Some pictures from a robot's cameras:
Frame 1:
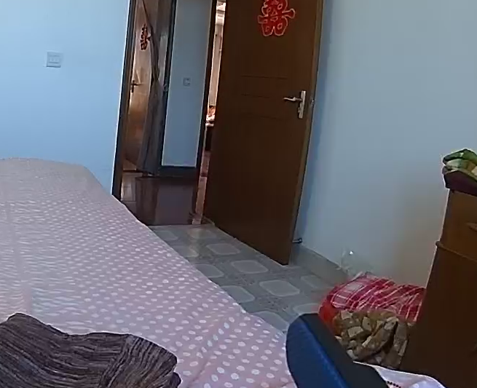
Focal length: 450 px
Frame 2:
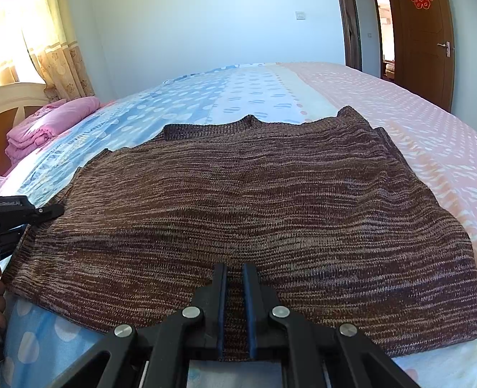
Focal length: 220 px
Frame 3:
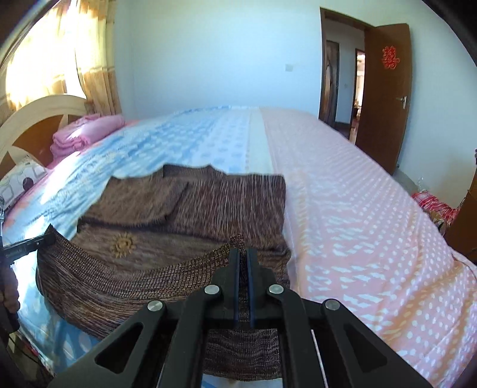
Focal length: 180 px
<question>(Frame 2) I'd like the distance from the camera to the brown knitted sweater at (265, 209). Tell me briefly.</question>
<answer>0.15 m.</answer>
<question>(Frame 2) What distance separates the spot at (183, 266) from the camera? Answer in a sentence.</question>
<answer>Its depth is about 0.12 m.</answer>
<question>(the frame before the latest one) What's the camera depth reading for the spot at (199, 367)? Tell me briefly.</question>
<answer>Depth: 0.08 m.</answer>
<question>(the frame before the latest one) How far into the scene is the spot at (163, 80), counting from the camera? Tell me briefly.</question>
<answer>1.97 m, roughly.</answer>
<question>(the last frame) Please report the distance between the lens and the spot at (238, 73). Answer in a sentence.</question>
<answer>It's roughly 1.80 m from the lens.</answer>
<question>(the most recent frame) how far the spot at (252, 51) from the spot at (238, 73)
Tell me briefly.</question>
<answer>roughly 0.36 m</answer>
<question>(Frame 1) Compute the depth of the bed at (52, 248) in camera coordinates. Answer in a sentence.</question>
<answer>It's 0.80 m away.</answer>
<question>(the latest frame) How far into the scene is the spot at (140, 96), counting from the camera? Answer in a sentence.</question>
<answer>Its depth is about 1.90 m.</answer>
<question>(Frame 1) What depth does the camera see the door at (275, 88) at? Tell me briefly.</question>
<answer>Depth: 2.70 m.</answer>
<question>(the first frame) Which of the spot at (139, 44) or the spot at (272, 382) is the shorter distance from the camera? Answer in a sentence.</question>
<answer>The spot at (272, 382) is in front.</answer>
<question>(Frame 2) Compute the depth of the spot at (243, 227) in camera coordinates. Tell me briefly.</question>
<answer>Looks like 0.13 m.</answer>
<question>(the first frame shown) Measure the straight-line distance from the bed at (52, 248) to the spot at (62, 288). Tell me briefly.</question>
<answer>About 0.17 m apart.</answer>
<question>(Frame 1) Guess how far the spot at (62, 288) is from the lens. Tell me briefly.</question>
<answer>0.65 m.</answer>
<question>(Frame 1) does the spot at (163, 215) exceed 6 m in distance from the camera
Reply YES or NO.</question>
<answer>NO</answer>
